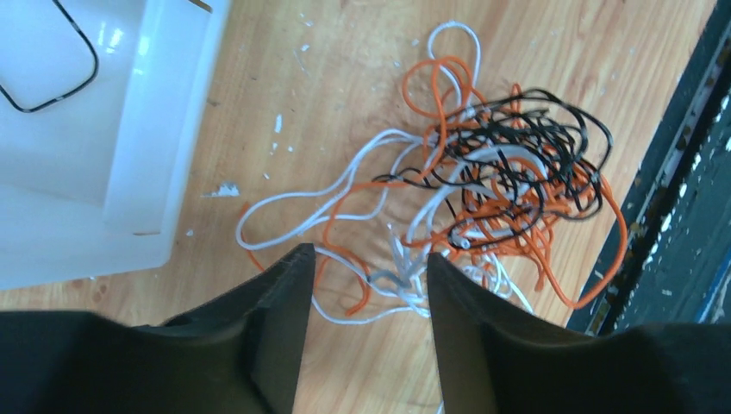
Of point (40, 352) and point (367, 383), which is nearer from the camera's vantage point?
point (40, 352)

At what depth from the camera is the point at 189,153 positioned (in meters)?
0.15

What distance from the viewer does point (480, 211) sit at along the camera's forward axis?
174 millimetres

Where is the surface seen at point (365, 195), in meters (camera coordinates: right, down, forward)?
(-0.004, -0.008, 0.199)

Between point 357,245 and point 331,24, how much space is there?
0.366 ft

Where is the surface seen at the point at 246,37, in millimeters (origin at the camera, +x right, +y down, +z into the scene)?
(-58, -80, 171)

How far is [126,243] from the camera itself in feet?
0.46

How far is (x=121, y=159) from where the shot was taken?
0.428ft

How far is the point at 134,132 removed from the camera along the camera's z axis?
0.427 feet

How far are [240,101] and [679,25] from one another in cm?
24.9

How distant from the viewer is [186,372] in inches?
2.02

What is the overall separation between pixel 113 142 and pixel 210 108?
0.149 ft

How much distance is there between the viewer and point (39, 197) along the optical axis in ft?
0.52

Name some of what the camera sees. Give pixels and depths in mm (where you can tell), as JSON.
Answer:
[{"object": "cables", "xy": [500, 181]}, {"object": "counter", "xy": [552, 44], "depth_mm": 200}]

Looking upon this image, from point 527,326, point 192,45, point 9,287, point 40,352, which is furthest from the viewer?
point 192,45

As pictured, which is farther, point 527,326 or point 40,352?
point 527,326

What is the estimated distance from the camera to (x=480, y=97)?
0.20m

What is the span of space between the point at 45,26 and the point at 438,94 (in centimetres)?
17.6
